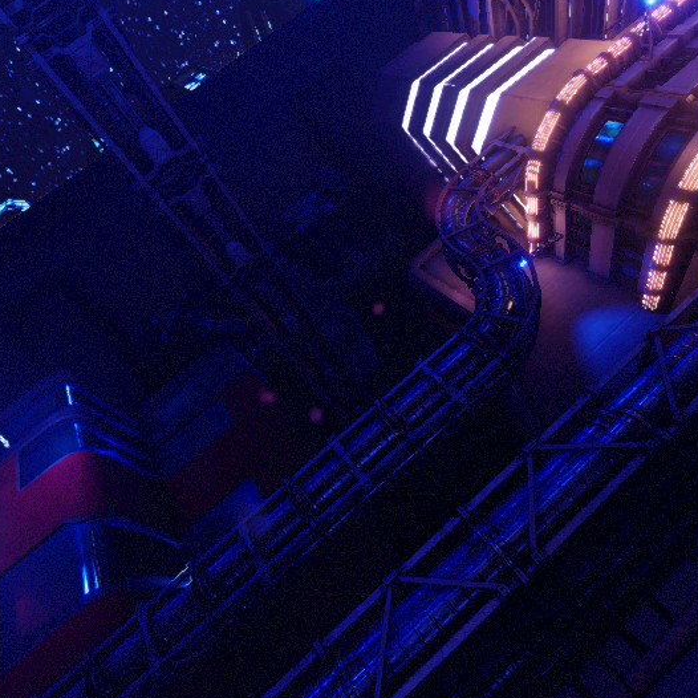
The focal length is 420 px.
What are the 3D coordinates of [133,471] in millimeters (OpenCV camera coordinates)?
(-15491, 8827, 30569)

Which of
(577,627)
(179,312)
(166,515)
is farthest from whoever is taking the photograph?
(179,312)

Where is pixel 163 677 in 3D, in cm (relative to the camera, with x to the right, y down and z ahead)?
(-700, 1244, 1599)

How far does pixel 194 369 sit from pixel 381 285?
1305 inches

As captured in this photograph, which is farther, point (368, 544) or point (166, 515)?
point (166, 515)

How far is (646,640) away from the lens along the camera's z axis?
31.4 ft

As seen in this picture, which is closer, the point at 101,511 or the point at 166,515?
the point at 101,511

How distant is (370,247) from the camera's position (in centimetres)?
6276

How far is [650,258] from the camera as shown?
2174cm

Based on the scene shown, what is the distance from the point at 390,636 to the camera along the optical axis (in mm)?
11034

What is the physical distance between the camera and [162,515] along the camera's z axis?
29564 mm

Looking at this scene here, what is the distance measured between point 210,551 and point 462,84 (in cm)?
3168

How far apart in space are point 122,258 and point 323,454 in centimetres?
5568

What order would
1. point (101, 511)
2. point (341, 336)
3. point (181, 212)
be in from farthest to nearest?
1. point (341, 336)
2. point (101, 511)
3. point (181, 212)

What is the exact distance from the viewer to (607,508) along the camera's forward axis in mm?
11251

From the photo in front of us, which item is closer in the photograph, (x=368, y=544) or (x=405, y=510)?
(x=368, y=544)

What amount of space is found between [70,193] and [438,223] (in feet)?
186

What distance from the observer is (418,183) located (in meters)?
36.9

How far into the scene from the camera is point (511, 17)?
38.5 metres

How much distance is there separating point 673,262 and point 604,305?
4.50 m

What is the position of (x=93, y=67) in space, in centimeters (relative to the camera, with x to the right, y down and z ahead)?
(-749, -828, 1263)

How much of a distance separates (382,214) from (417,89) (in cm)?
3092

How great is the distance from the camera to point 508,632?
10449 mm
